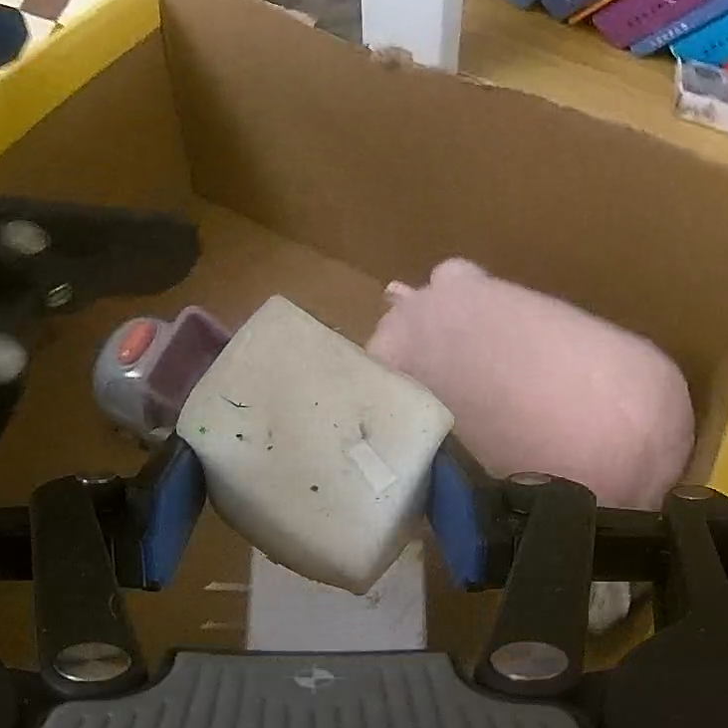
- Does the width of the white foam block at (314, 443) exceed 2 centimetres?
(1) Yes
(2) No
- (1) Yes
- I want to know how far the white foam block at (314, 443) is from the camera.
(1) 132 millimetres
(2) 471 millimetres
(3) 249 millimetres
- (1) 132 millimetres
